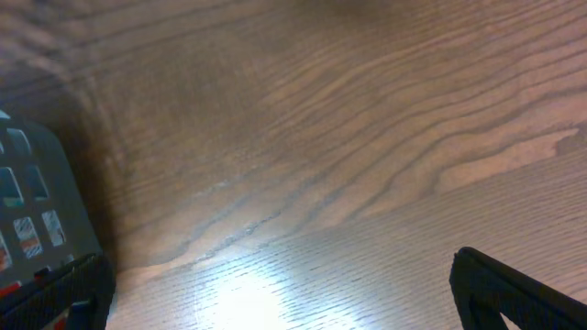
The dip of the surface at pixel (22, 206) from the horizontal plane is 83°.
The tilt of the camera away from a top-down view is 6°.
